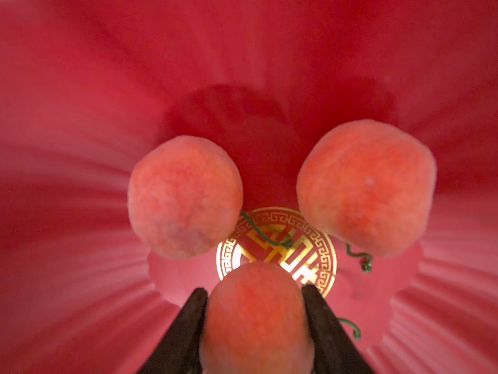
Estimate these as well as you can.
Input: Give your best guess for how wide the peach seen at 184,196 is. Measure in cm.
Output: 4.0 centimetres
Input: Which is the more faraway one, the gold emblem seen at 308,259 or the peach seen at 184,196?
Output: The gold emblem
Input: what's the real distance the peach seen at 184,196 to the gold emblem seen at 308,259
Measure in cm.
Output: 7.3 centimetres
